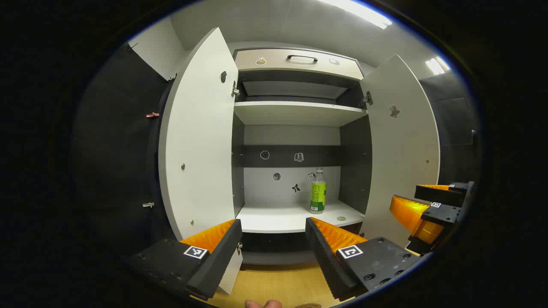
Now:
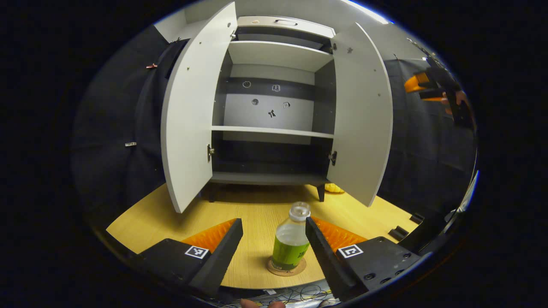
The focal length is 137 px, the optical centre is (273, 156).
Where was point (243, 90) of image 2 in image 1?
[261, 162]
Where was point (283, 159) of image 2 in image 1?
hidden
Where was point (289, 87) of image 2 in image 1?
[313, 155]
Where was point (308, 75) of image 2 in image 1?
[332, 133]
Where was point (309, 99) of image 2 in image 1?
[336, 164]
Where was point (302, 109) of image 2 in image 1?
[329, 178]
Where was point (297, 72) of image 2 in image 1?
[320, 132]
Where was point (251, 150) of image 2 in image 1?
hidden
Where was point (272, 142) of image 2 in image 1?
hidden
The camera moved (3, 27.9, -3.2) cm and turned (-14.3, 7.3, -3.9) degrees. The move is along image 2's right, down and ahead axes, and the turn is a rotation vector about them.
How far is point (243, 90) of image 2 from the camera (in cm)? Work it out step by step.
In image 1: (261, 162)
Lens distortion: too large to triangulate
Depth ≈ 66.1 cm
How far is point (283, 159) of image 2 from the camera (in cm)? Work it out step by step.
In image 1: hidden, so can't triangulate
Depth ≈ 76.5 cm
